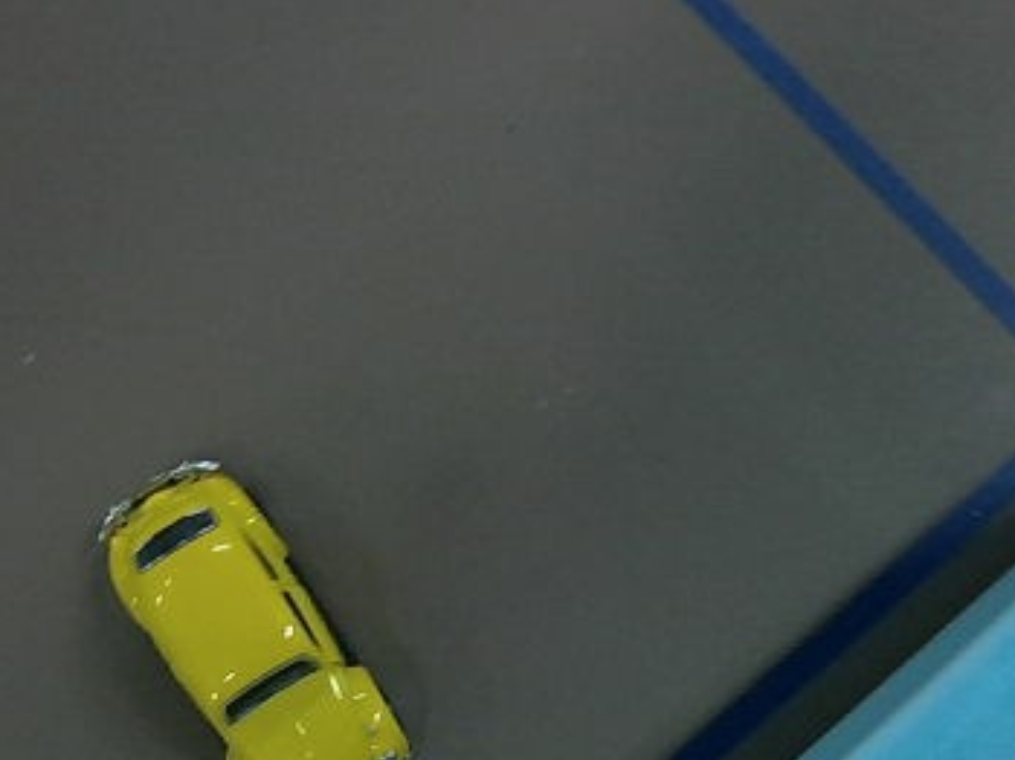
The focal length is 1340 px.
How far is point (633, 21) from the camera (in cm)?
40.0
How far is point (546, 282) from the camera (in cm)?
39.0
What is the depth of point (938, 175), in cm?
39.8
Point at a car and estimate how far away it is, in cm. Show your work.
Pixel: (201, 572)
Endpoints: (186, 691), (317, 605)
Span in pixels = √((317 − 186)² + (691 − 605)²) = 157 px
True span ≈ 4.1 cm
Distance = focal length × true span ÷ span in pixels = 1340 × 4.1 ÷ 157 = 35.0 cm
